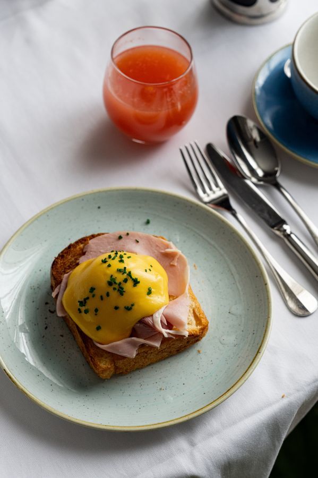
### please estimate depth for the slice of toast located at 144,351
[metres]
0.673 m

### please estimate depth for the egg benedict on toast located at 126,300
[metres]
0.659 m

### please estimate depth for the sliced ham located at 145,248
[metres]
0.714 m

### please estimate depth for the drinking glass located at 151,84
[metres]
0.763 m

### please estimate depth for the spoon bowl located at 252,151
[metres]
0.829 m

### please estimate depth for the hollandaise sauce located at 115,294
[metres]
0.659 m

